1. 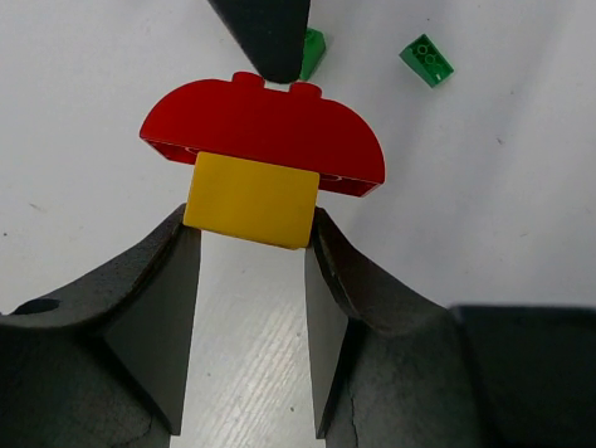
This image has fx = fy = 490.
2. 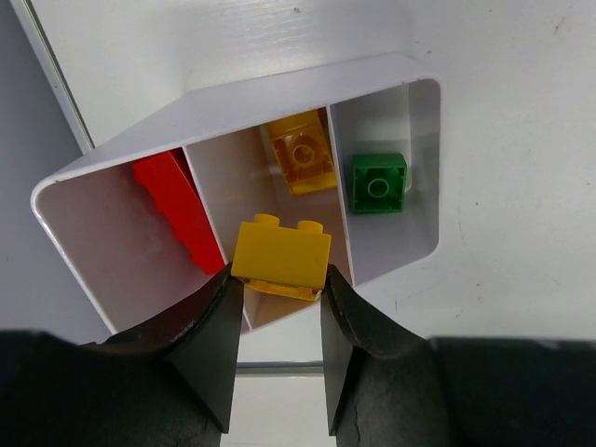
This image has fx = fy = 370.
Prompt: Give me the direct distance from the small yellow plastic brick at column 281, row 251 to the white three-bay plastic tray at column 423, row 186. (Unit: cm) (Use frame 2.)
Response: approx. 11.6 cm

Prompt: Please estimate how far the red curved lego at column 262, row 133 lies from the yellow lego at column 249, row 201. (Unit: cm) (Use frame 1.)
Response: approx. 1.7 cm

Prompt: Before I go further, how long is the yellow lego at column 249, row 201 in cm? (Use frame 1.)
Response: approx. 3.1 cm

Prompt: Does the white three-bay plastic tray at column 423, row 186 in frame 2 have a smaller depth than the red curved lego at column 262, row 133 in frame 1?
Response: no

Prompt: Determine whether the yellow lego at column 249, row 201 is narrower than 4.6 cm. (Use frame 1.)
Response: yes

